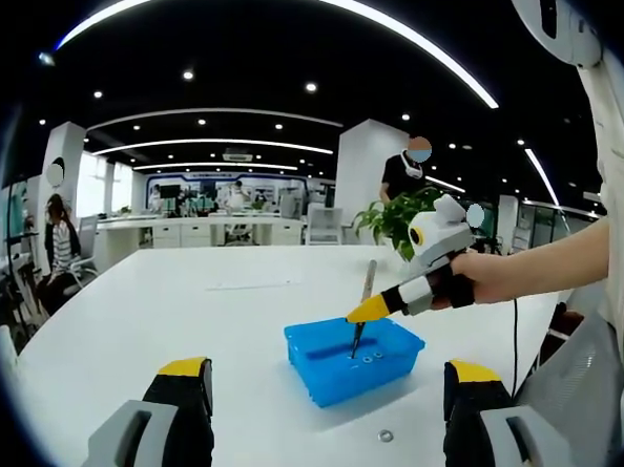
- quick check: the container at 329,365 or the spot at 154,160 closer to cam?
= container at 329,365
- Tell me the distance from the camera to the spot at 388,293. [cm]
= 21.8
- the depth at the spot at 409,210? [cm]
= 70.0
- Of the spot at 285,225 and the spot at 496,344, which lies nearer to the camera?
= spot at 496,344
